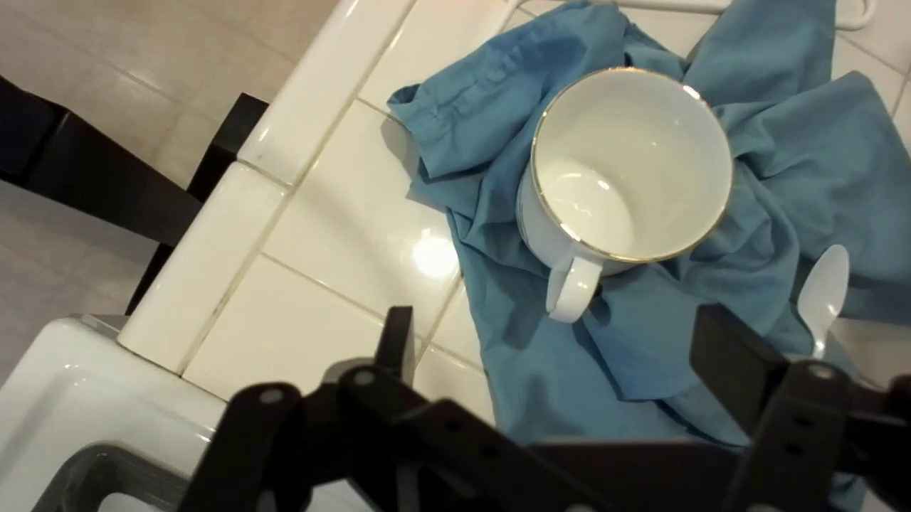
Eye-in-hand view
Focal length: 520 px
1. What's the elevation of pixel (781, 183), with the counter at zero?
It's 36 mm up.
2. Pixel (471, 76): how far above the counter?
Its height is 34 mm.
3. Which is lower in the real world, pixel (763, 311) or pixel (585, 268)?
It's pixel (763, 311).
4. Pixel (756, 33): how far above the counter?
It's 33 mm up.
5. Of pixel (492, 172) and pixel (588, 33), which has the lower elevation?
Pixel (492, 172) is lower.
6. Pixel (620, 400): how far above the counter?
It's 18 mm up.
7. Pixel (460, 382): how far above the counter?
It's 0 mm up.
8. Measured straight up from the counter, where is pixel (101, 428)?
Its height is 0 mm.
